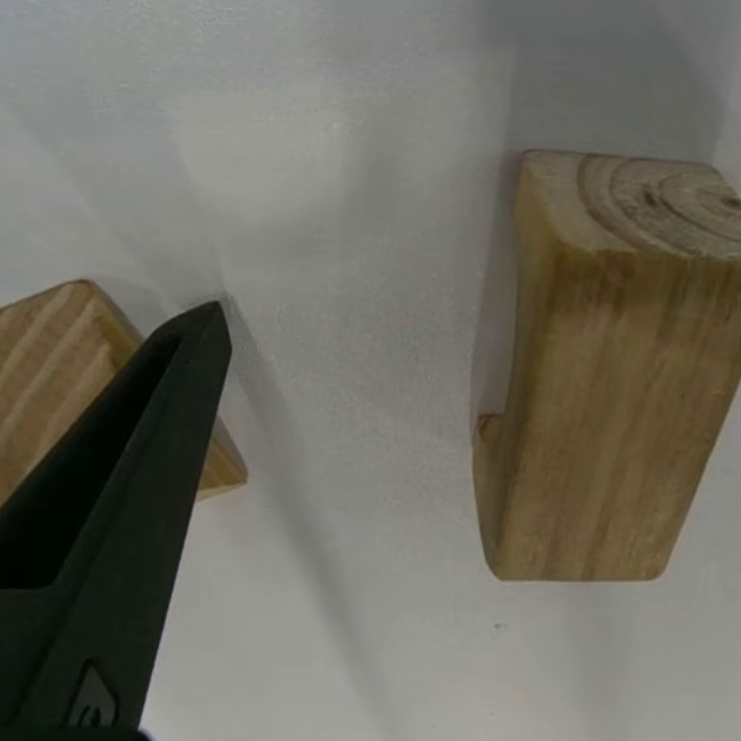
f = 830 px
(1) What is the longest dimension of the arched block located at (620, 367)? (Unit: millimeters) Format: JSON
Solution: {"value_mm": 66}
(2) How far is the arched block located at (620, 367) from me, looking through this camera? (Unit: millimeters) Format: JSON
Solution: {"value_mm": 107}
(3) Would you mind estimating how wide the arched block located at (620, 367) is? (Unit: millimeters) Format: JSON
Solution: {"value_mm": 30}
